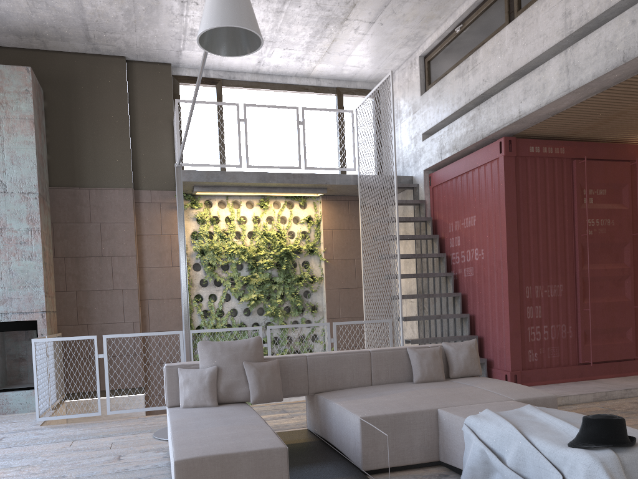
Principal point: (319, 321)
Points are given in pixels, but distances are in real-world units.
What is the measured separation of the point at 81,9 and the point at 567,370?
7.73 meters

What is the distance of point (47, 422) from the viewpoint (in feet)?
22.1

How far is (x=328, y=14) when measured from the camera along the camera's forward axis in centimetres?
733

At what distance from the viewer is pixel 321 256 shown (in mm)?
9356

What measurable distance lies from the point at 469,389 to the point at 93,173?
21.2 ft

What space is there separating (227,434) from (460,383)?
241 centimetres

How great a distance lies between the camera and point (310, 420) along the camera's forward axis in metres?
5.14

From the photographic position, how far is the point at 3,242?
7.11 m

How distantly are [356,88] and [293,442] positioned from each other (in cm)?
708

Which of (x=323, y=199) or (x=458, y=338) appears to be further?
(x=323, y=199)

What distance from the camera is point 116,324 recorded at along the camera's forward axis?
827 cm

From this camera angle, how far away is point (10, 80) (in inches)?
279

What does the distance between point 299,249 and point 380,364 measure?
14.9 feet

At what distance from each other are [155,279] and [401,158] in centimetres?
451

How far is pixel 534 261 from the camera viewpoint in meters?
6.89

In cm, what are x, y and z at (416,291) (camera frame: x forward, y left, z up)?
(892, -159, 49)

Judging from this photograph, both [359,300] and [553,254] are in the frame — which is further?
[359,300]

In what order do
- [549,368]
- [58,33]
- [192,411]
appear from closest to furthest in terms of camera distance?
[192,411] < [549,368] < [58,33]

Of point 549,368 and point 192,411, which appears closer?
point 192,411

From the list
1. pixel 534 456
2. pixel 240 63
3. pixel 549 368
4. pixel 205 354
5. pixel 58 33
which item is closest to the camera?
pixel 534 456

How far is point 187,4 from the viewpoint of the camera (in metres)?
6.92

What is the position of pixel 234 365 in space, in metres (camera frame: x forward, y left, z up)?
(4.56, 0.70, -0.37)

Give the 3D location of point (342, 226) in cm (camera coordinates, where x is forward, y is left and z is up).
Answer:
(935, -41, 164)
